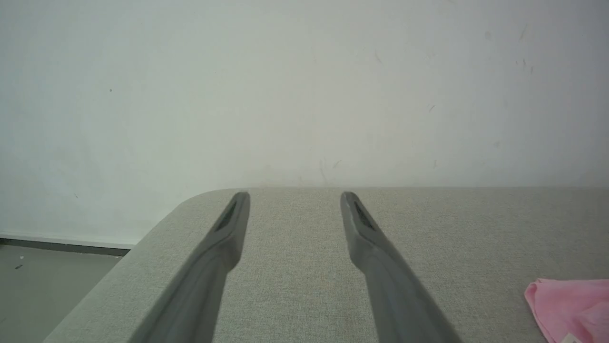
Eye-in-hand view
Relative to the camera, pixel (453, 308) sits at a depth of 0.209 m.
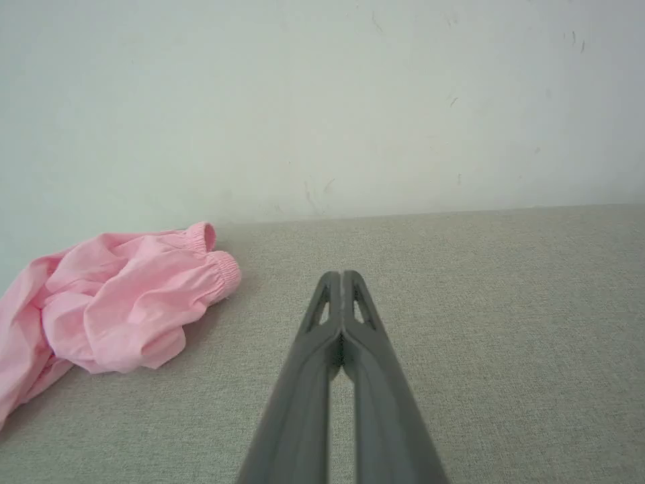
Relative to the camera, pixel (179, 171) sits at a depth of 0.592 m.
